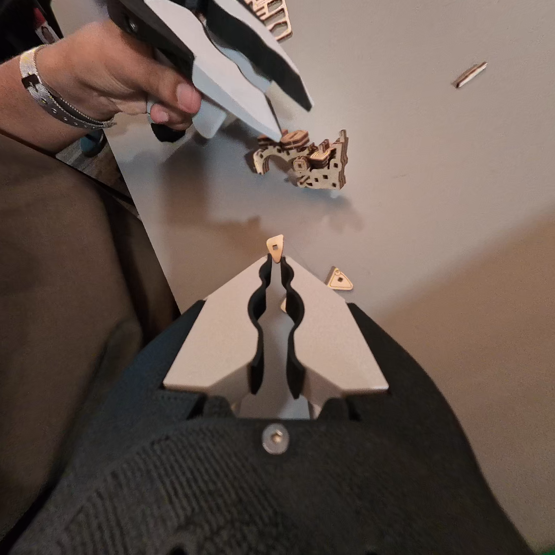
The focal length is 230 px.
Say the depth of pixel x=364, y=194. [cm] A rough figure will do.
~18 centimetres
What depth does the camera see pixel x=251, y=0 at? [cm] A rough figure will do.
~27 centimetres
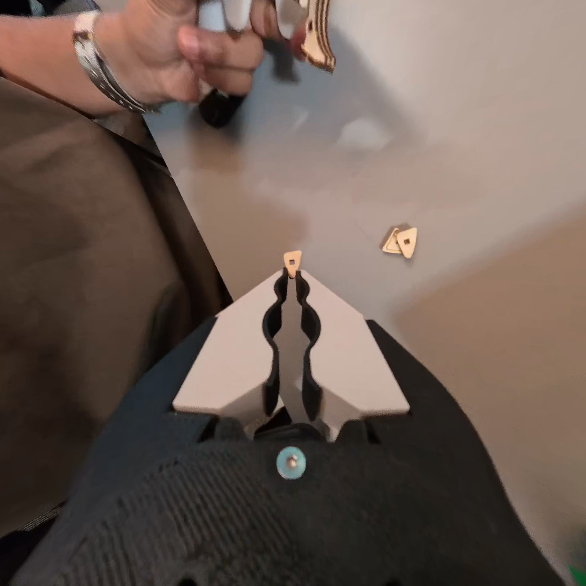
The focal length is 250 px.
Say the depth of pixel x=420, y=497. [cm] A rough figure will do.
~5 centimetres
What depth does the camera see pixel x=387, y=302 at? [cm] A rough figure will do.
~16 centimetres
